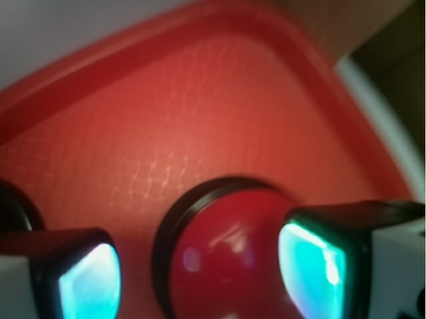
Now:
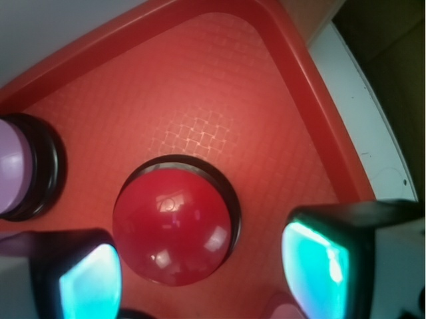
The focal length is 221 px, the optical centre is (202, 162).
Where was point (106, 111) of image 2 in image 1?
[66, 167]
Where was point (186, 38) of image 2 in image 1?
[166, 59]
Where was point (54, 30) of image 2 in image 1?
out of view
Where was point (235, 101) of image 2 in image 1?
[241, 129]
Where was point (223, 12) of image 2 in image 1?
[204, 29]
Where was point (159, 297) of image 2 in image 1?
out of view
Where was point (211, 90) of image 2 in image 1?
[210, 120]
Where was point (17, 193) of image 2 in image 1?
out of view
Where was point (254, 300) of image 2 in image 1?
out of view
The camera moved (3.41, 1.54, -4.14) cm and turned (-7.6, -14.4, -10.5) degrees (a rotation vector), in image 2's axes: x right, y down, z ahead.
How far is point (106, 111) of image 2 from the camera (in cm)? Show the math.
In image 1: (66, 167)
Lens distortion: small
Without the rotation = (66, 167) rotated by (7.6, 14.4, 10.5) degrees = (136, 121)
Parallax in x = 136 - 106 = 30 px
Pixels from centre = 136 - 202 = -66 px
Depth = (focal length * move right - pixels from centre * move ahead) / parallax = (221 * 3.41 - (-66) * (-4.14)) / 30 = (753.61 - 273.24) / 30 = 480.37 / 30 = 16.0 cm
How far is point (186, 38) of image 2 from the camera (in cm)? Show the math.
In image 1: (166, 59)
Lens distortion: small
Without the rotation = (166, 59) rotated by (7.6, 14.4, 10.5) degrees = (245, 20)
Parallax in x = 245 - 186 = 59 px
Pixels from centre = 245 - 202 = 43 px
Depth = (focal length * move right - pixels from centre * move ahead) / parallax = (221 * 3.41 - 43 * (-4.14)) / 59 = (753.61 - (-178.02)) / 59 = 931.63 / 59 = 15.8 cm
